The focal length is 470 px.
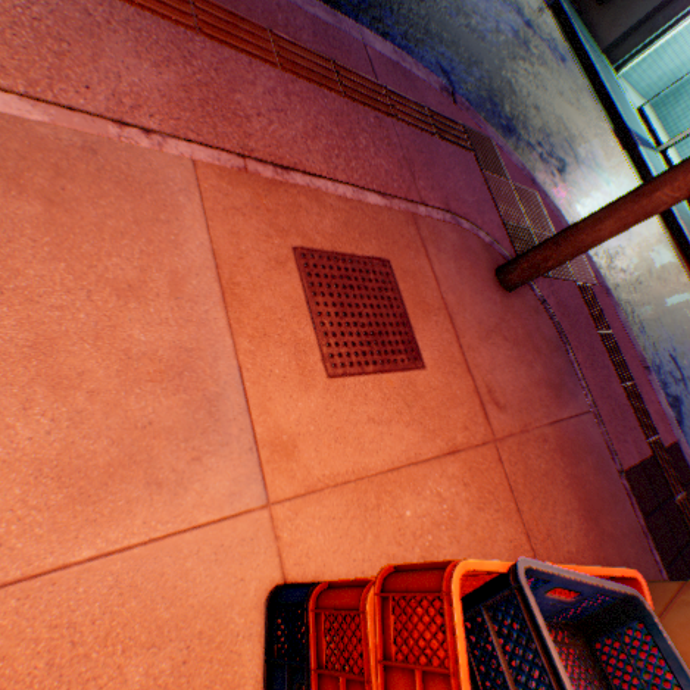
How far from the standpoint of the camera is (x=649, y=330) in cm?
604

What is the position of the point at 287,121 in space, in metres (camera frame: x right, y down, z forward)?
(-0.32, -1.23, 2.58)

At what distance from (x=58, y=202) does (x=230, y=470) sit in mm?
1092

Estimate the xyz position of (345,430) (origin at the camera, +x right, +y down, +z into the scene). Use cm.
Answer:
(0, 36, 201)

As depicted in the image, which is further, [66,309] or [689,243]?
[689,243]

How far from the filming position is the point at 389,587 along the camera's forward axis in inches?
46.2

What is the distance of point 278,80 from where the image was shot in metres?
2.68

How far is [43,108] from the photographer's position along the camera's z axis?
66.7 inches

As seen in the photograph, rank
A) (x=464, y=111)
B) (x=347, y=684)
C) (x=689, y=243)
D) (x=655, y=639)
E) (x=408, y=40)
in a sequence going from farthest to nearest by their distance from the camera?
(x=689, y=243)
(x=408, y=40)
(x=464, y=111)
(x=655, y=639)
(x=347, y=684)

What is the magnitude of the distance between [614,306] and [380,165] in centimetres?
322

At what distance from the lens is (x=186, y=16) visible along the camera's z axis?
2380 millimetres

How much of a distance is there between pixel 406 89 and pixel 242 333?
2861mm

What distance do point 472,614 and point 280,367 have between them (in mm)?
1114

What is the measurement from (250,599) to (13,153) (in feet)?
5.47

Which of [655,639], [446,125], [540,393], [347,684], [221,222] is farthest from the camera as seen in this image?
[446,125]

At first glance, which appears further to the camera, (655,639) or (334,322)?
(334,322)

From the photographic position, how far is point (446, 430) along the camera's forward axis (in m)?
2.43

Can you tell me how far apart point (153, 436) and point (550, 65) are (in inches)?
387

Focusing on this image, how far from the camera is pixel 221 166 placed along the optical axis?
2.14m

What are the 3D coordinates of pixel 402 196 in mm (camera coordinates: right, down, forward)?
(370, -962, 3046)

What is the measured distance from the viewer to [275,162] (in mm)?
2387

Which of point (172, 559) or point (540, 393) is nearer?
point (172, 559)

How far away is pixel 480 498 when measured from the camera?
2397mm
